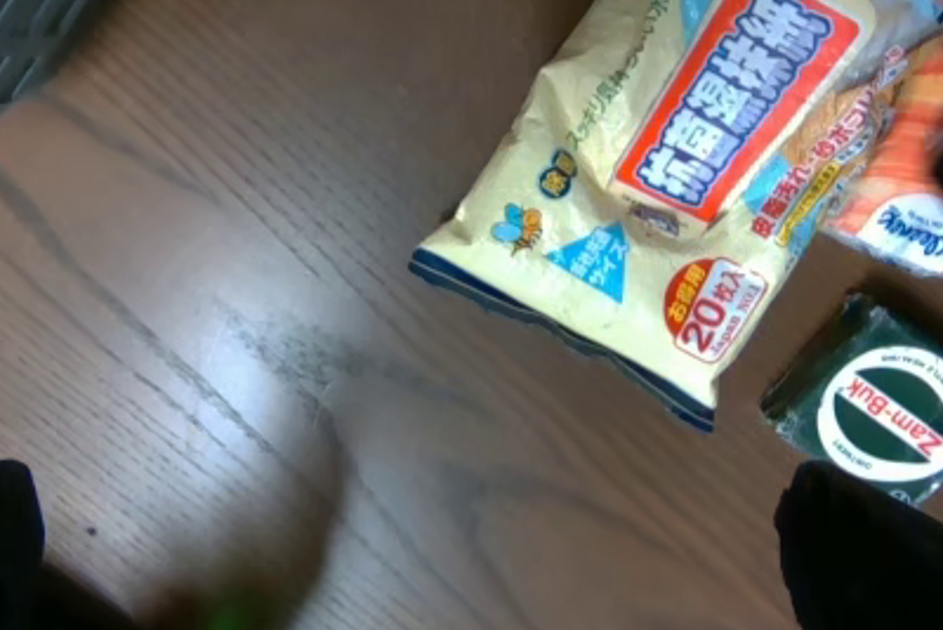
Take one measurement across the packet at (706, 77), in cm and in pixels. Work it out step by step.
Physical size ≈ 10.6 cm
Opposite edges: (594, 5), (850, 170)
Apparent size = sqrt((850 - 594)^2 + (170 - 5)^2) = 305 px
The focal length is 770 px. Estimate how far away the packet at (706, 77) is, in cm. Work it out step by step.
Depth = focal length * physical size / apparent size = 770 * 10.6 / 305 = 26.8 cm
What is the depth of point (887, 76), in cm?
25.2
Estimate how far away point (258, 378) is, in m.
0.336
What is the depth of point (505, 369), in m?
0.326
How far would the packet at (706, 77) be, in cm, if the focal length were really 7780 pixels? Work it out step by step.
Depth = focal length * physical size / apparent size = 7780 * 10.6 / 305 = 270.4 cm
